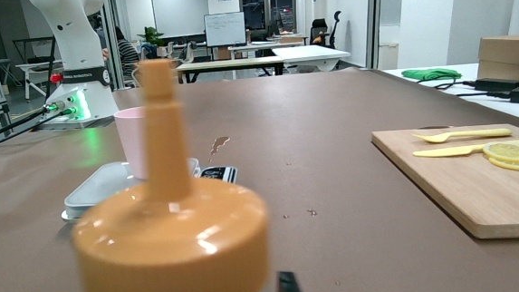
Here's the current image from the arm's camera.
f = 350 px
Dragging both straight at the camera, does the bottle @ (x=173, y=256) reach it before the cup @ (x=129, y=120)? Return JSON.
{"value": "yes"}
Which way should a virtual pan shift the view, right or left, so that the bottle @ (x=173, y=256) drifts toward the centre? Return JSON.
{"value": "left"}
Pulled directly away from the camera, would the bottle @ (x=173, y=256) lead the way ahead of the cup @ (x=129, y=120)? Return JSON.
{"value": "no"}
If the camera rolled a full turn around its lens axis, which side of the image would the cup @ (x=129, y=120) be on, left or right? Return JSON.
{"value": "left"}
